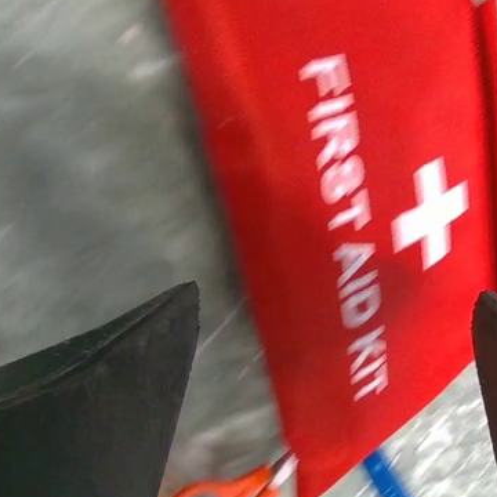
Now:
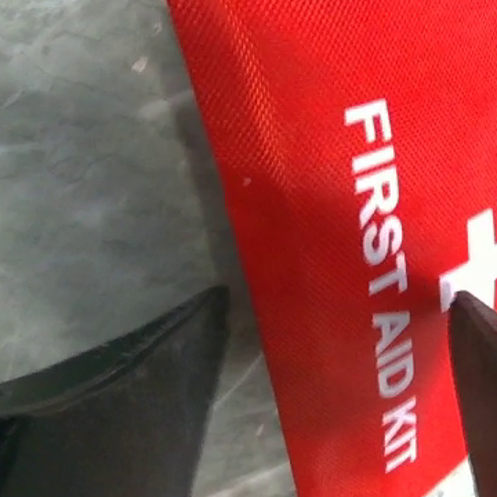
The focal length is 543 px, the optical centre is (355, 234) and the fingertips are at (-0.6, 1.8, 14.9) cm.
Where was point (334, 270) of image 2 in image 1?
[299, 209]
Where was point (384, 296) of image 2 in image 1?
[344, 231]
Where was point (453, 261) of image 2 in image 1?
[407, 203]
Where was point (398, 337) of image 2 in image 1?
[359, 270]
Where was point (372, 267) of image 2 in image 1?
[331, 204]
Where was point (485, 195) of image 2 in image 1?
[433, 145]
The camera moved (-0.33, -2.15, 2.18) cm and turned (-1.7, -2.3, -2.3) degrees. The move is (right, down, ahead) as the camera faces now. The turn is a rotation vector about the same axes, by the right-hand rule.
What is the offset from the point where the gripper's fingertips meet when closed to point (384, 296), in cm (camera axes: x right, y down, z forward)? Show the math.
Same point in image 1: (344, 231)
Lens distortion: small
Without the rotation = (344, 231) rotated by (1.7, 2.3, 2.3) degrees = (366, 215)
Disparity in y = 215 − 296 = -81 px
Pixels from centre = 215 − 234 = -19 px
Depth = (focal length × move down − pixels from centre × move ahead) ÷ disparity = (543 × (-2.15) − (-19) × 2.18) ÷ (-81) = (-1167.45 − (-41.42)) ÷ (-81) = -1126.03 ÷ (-81) = 13.9 cm
Right of the camera = (x − centre x) × depth ÷ focal length = (384 − 355) × 13.9 ÷ 543 = 0.7 cm
Down from the camera = (y − centre y) × depth ÷ focal length = (296 − 234) × 13.9 ÷ 543 = 1.6 cm
Offset = (right, down, depth) − fingertips = (0.7, 1.6, 13.9) − (-0.6, 1.8, 14.9) = (1.3, -0.2, -1.0) cm
Would the fingertips close on that exact spot? yes
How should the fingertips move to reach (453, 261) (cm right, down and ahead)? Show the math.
Same point in image 1: (407, 203)
Lens distortion: small
Without the rotation = (407, 203) rotated by (1.7, 2.3, 2.3) degrees = (431, 189)
Disparity in y = 189 − 261 = -72 px
Pixels from centre = 189 − 234 = -45 px
Depth = (focal length × move down − pixels from centre × move ahead) ÷ disparity = (543 × (-2.15) − (-45) × 2.18) ÷ (-72) = (-1167.45 − (-98.1)) ÷ (-72) = -1069.35 ÷ (-72) = 14.9 cm
Right of the camera = (x − centre x) × depth ÷ focal length = (453 − 355) × 14.9 ÷ 543 = 2.7 cm
Down from the camera = (y − centre y) × depth ÷ focal length = (261 − 234) × 14.9 ÷ 543 = 0.7 cm
Offset = (right, down, depth) − fingertips = (2.7, 0.7, 14.9) − (-0.6, 1.8, 14.9) = (3.3, -1.1, 0.0) cm
Would the fingertips close on that exact spot? maybe
